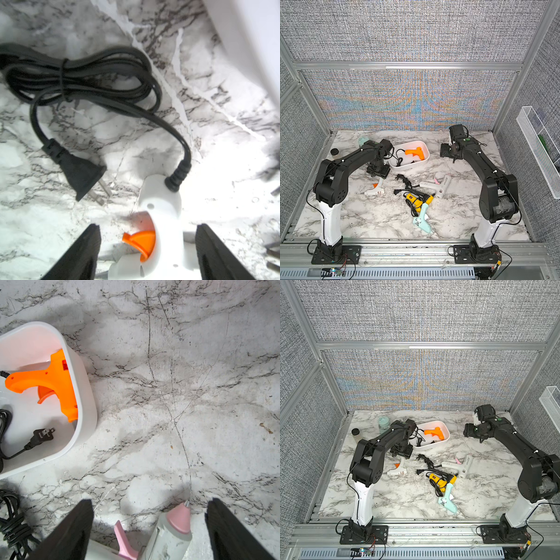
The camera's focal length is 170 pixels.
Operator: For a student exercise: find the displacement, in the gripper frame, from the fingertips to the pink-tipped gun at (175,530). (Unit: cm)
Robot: 2.9 right; 11.1 down; 5.7 forward
